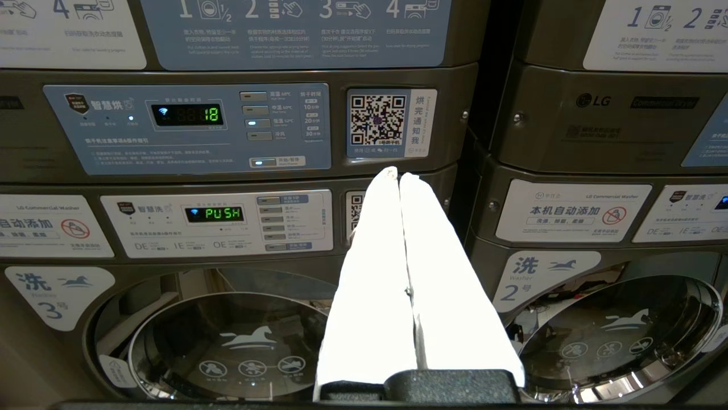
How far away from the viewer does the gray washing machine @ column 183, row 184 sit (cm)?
It's about 43.7 centimetres away.
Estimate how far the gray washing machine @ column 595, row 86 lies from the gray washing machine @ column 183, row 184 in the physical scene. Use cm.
About 47.9 centimetres, straight-line.
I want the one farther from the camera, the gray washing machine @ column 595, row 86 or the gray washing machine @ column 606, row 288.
The gray washing machine @ column 606, row 288.
